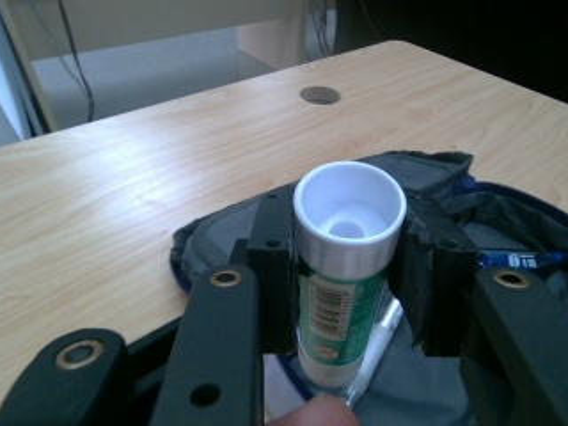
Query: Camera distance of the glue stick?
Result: 8.8 centimetres.
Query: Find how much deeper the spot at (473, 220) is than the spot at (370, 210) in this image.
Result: 18.2 centimetres.
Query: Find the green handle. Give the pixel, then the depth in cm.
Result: Not visible.
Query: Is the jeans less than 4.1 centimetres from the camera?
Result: No jeans visible.
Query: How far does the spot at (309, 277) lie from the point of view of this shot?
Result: 9.7 centimetres.
